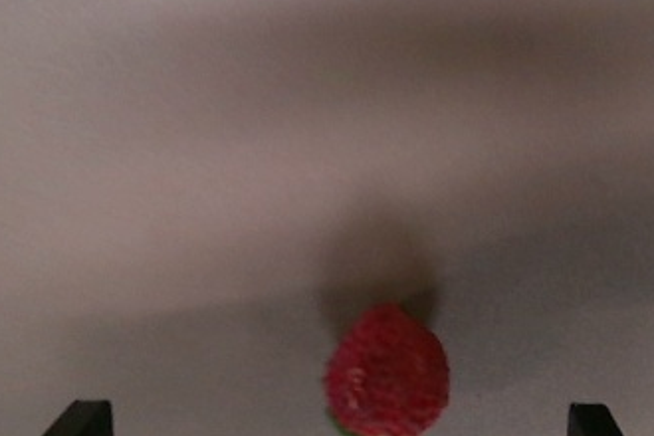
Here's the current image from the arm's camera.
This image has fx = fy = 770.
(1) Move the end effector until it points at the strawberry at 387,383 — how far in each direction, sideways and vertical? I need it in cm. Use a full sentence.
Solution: The horizontal and vertical correction to target the strawberry at 387,383 is 1.0 centimeters to the right and 0.2 centimeters up.
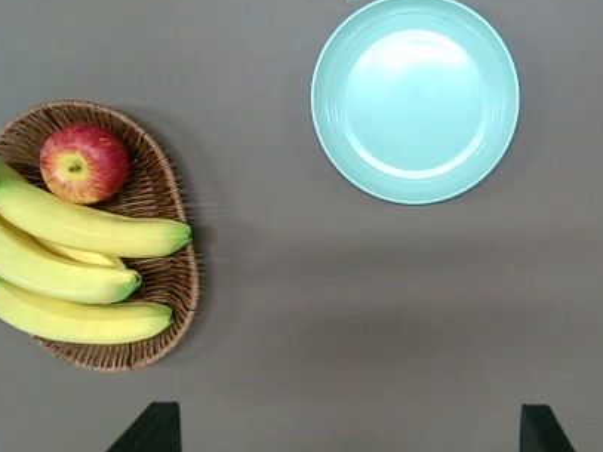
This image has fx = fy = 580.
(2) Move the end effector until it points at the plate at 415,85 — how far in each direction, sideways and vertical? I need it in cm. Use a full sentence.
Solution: The horizontal and vertical correction to target the plate at 415,85 is 3.6 centimeters to the right and 13.8 centimeters up.
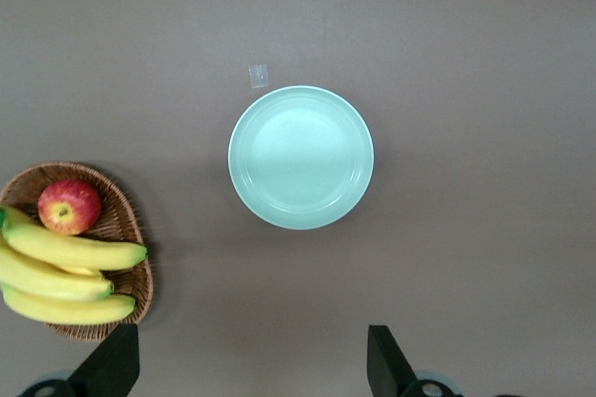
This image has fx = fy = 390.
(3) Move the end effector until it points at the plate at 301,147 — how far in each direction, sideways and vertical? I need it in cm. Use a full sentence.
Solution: The horizontal and vertical correction to target the plate at 301,147 is 4.1 centimeters to the right and 8.3 centimeters up.
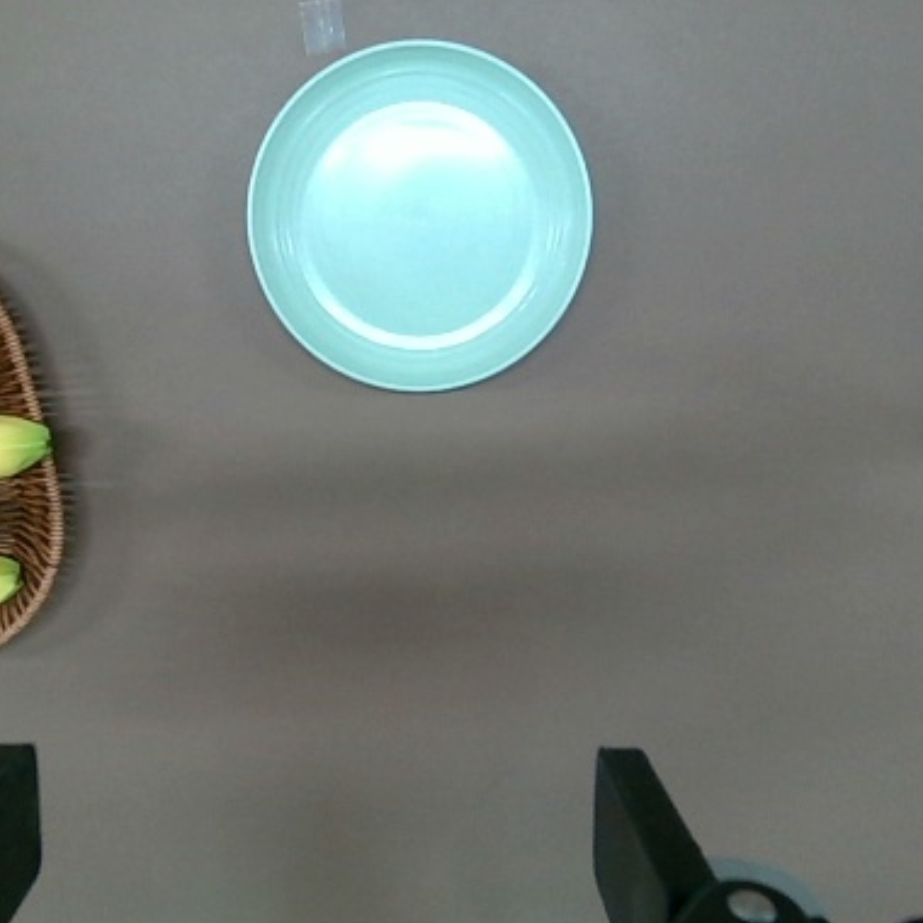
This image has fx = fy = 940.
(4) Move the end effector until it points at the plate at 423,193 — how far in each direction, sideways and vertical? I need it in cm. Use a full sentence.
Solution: The horizontal and vertical correction to target the plate at 423,193 is 3.6 centimeters to the right and 15.6 centimeters up.
